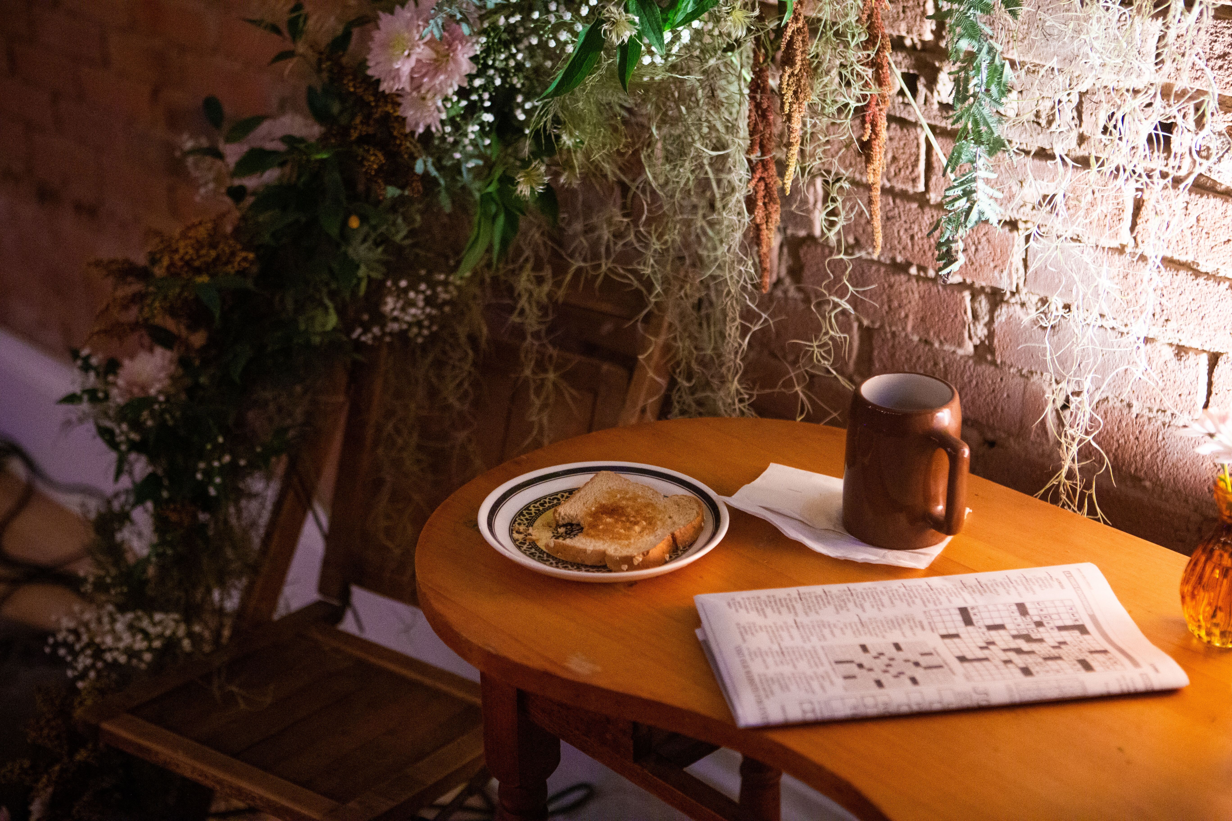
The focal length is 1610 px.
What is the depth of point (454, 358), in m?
1.61
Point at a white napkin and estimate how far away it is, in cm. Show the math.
Position in the image: (817, 517)
Opposite edges: (746, 485), (925, 566)
Span in the image = √((925 − 746)² + (566 − 485)²) = 196 px
Physical span ≈ 14.4 cm
Distance = focal length × physical span / span in the image = 1610 × 14.4 / 196 = 118.3 cm
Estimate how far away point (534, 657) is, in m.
1.04
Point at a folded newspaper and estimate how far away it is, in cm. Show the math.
Position in the image: (927, 645)
Opposite edges: (709, 652), (1163, 652)
Span in the image = 1163 − 709 = 454 px
Physical span ≈ 29.1 cm
Distance = focal length × physical span / span in the image = 1610 × 29.1 / 454 = 103.2 cm
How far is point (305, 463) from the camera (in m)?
1.64
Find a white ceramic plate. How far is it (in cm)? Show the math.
Position in the image: (561, 486)
Opposite edges: (479, 518), (726, 516)
Span in the image = √((726 − 479)² + (518 − 516)²) = 247 px
Physical span ≈ 18.1 cm
Distance = focal length × physical span / span in the image = 1610 × 18.1 / 247 = 118.0 cm
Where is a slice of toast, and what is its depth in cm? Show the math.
Position in the image: (623, 524)
Opposite edges: (540, 544), (702, 519)
Span in the image = √((702 − 540)² + (544 − 519)²) = 164 px
Physical span ≈ 11.7 cm
Distance = focal length × physical span / span in the image = 1610 × 11.7 / 164 = 114.9 cm
